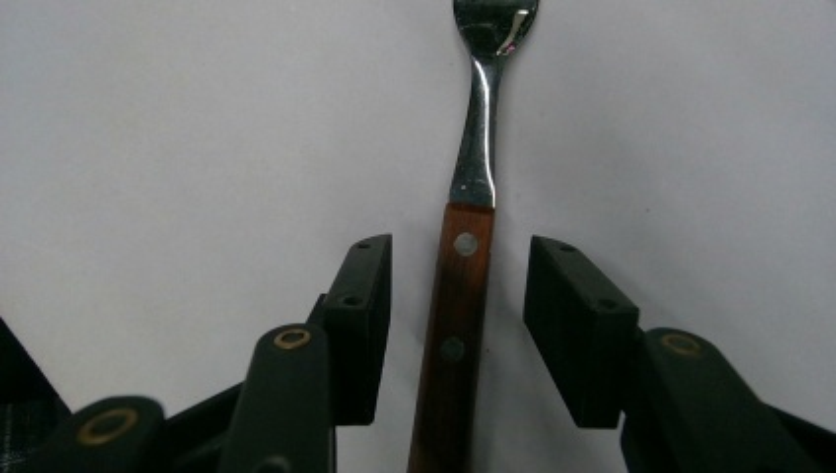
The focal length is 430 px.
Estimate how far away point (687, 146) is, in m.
0.113
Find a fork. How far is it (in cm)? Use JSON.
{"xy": [491, 20], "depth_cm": 11.6}
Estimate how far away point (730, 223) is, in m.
0.111
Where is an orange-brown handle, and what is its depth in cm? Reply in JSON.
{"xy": [440, 452], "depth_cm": 8.8}
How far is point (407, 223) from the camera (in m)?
0.119
